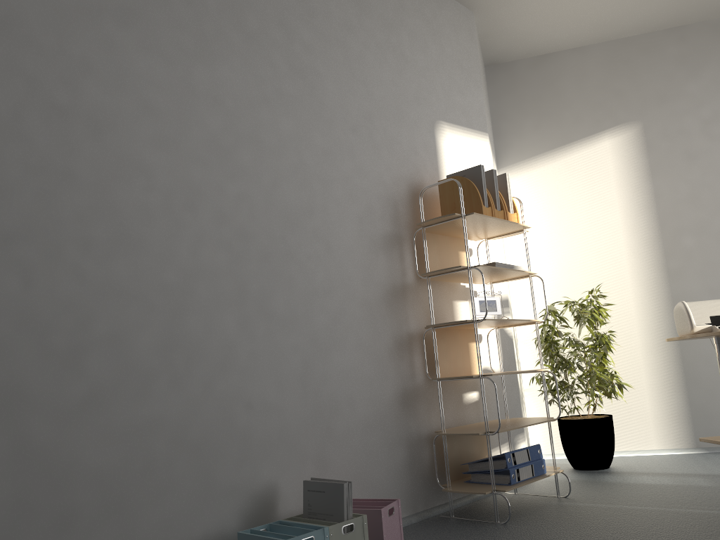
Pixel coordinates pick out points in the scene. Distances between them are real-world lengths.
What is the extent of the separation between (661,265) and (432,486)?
8.07 feet

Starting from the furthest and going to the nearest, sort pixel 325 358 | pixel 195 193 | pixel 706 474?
pixel 706 474 > pixel 325 358 > pixel 195 193

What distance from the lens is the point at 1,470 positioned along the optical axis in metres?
1.69

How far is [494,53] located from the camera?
15.5 ft

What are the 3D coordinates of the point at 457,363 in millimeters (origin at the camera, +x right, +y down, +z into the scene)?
(500, 478, 3201)

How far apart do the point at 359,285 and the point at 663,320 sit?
8.35 feet

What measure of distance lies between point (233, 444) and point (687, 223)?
357 centimetres

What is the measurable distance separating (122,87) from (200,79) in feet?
1.11

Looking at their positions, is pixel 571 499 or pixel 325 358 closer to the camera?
pixel 325 358

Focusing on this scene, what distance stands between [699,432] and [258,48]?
3668 mm

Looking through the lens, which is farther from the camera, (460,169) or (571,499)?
(460,169)

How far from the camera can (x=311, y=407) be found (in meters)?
2.52

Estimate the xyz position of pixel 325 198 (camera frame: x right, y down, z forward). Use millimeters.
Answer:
(-156, -320, 2797)

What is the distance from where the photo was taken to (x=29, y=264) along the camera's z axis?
6.01 feet

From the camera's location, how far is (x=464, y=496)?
3.16m

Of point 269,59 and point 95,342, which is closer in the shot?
point 95,342

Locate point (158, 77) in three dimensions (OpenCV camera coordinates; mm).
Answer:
(-733, -699, 2268)

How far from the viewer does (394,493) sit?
279 centimetres

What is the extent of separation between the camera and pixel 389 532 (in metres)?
2.28

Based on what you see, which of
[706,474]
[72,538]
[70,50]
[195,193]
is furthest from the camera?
[706,474]

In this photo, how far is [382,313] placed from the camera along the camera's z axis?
2.94 meters

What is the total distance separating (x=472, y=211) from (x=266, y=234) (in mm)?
1109

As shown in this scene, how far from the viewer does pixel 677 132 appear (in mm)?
4433
